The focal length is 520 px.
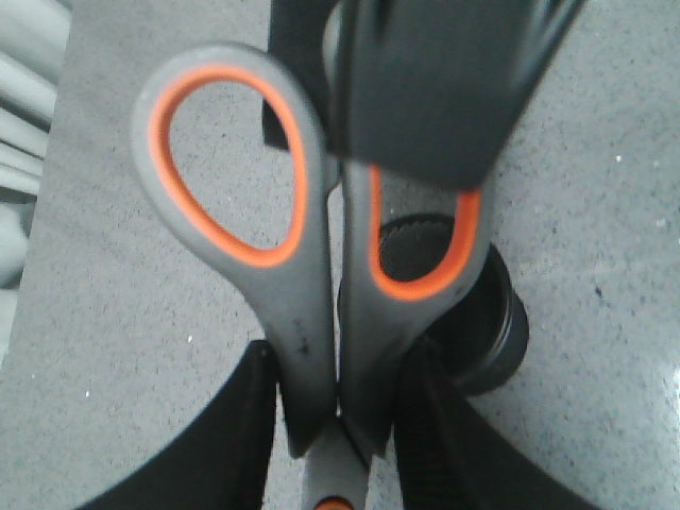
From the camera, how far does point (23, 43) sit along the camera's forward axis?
632 mm

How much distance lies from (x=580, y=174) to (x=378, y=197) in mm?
291

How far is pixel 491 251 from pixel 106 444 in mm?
359

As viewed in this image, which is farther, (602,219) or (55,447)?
(55,447)

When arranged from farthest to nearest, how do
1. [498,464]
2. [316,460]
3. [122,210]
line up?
[122,210]
[316,460]
[498,464]

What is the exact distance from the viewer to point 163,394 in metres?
0.43

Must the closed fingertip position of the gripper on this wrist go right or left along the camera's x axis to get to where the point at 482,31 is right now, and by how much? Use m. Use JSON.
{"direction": "right", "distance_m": 0.019}

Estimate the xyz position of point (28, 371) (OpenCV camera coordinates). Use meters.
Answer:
(-0.295, 0.130, 0.499)

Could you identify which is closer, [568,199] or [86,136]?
[568,199]

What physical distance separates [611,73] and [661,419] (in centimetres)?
22.3

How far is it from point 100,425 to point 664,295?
16.94 inches

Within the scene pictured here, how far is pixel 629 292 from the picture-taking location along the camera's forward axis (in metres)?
0.31

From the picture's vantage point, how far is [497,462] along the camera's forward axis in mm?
73

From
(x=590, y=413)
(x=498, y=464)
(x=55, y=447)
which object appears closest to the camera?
(x=498, y=464)

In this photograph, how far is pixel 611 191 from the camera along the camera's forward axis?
337mm

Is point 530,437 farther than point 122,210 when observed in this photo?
No

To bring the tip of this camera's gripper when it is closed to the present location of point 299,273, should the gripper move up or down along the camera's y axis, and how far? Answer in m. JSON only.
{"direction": "up", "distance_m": 0.025}

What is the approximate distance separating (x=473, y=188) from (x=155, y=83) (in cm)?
5.7

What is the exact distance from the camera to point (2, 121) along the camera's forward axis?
23.31 inches

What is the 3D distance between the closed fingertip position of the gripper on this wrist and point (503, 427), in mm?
239

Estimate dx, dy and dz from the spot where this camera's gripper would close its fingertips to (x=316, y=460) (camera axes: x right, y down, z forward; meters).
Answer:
(-0.005, 0.019, 0.005)

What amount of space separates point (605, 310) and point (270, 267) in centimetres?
28.0

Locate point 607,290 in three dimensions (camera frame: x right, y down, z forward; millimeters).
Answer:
(161, 34, 319)

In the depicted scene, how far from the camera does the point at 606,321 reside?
1.029 feet

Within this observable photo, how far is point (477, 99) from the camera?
0.251 feet

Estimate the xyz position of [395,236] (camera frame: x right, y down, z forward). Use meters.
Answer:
(0.030, 0.001, 0.280)

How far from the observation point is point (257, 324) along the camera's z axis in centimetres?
41.4
